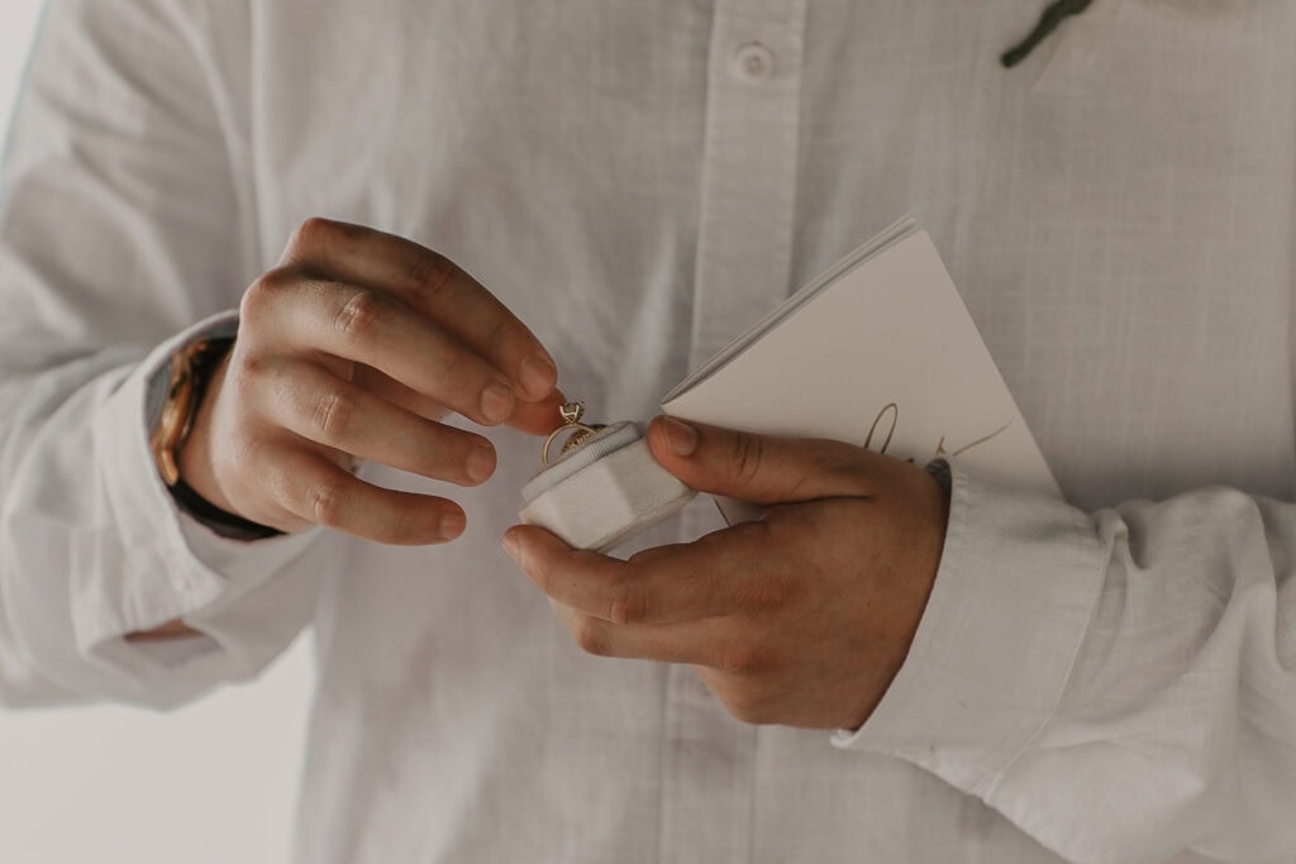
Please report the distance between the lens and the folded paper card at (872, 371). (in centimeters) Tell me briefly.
I'd say 58.9 cm.

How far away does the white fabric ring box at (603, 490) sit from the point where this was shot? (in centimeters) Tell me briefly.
The camera is 54.0 cm from the white fabric ring box at (603, 490).

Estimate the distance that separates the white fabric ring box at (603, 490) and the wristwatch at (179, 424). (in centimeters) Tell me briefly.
roughly 19.8 cm

